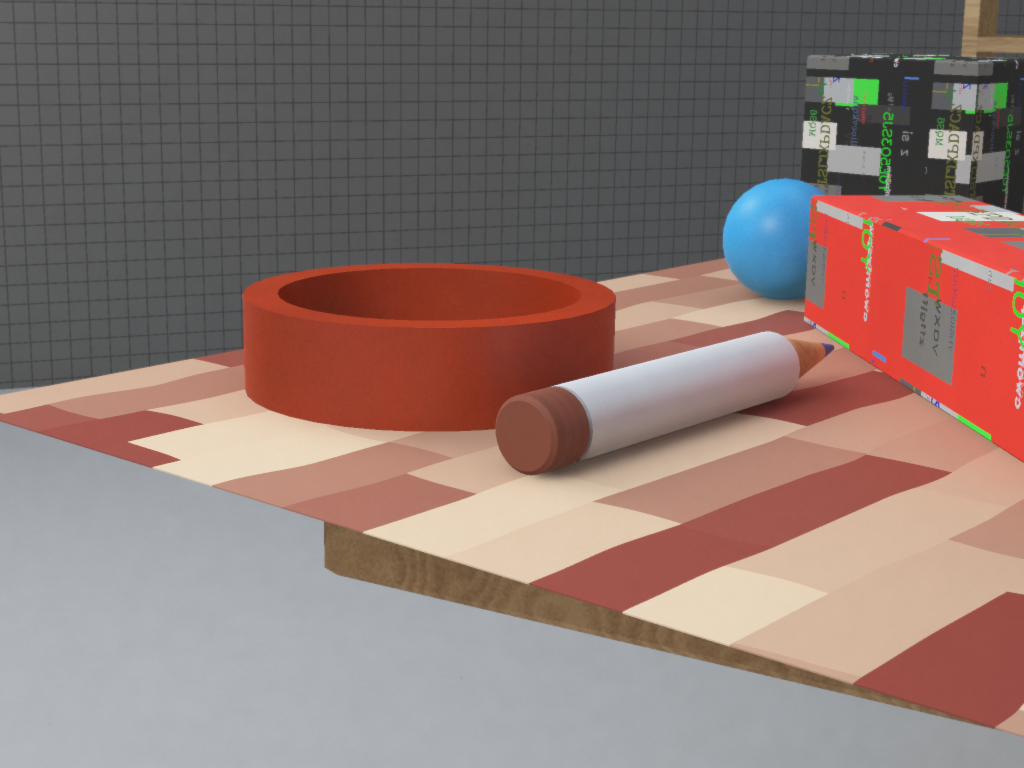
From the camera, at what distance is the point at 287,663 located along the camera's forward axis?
1.811 meters

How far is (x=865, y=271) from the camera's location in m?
0.453

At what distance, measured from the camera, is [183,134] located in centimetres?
306.7

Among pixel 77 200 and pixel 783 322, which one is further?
pixel 77 200

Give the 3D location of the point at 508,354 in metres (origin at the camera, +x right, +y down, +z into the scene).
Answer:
(-0.001, -0.007, 0.374)

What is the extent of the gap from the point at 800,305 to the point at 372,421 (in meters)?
0.210

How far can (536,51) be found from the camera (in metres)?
3.302

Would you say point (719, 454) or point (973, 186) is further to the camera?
point (973, 186)

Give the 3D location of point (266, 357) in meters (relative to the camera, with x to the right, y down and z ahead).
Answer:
(-0.058, -0.006, 0.389)

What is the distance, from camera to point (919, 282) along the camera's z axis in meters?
0.413

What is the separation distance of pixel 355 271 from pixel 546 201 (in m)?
2.959

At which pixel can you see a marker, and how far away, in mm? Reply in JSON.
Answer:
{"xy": [649, 399], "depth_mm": 358}

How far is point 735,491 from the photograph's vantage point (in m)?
0.332

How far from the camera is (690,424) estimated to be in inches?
14.78

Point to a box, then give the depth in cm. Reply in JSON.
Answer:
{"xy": [915, 126], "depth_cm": 63.2}

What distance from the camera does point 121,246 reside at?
306.8 centimetres

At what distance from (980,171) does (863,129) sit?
4.9 centimetres

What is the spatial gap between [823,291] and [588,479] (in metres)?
0.176

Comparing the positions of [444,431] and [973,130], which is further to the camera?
[973,130]
